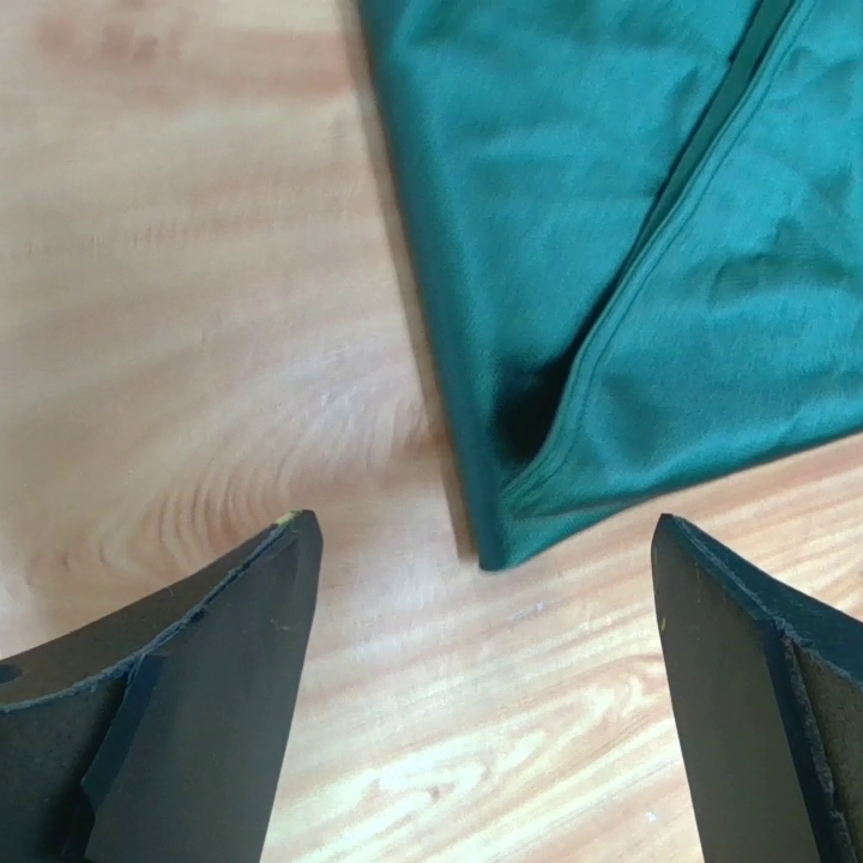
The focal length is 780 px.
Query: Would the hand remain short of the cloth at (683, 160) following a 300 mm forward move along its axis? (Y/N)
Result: N
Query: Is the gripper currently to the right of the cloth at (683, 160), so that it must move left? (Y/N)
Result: N
